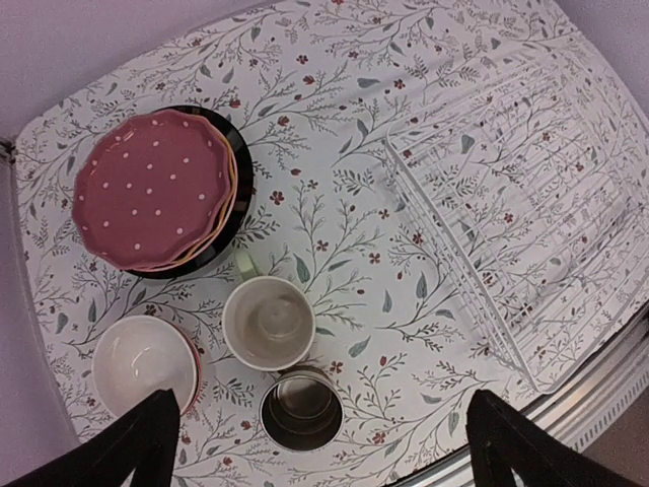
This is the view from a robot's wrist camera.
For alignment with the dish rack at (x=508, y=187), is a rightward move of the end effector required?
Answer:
Yes.
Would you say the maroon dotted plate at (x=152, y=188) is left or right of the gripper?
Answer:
Left.
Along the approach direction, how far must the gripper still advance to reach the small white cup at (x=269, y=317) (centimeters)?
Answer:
About 19.7 cm.
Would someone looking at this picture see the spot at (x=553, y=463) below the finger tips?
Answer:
Yes.
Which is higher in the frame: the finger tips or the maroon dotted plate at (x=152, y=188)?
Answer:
The maroon dotted plate at (x=152, y=188).
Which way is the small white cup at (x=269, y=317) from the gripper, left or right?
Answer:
Left.
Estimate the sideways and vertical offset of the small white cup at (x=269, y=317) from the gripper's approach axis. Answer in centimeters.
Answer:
5.1 cm left; 11.9 cm down.
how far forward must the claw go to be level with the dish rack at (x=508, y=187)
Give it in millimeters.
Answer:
About 347 mm.
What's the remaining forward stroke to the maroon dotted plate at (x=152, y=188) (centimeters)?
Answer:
About 28.2 cm.
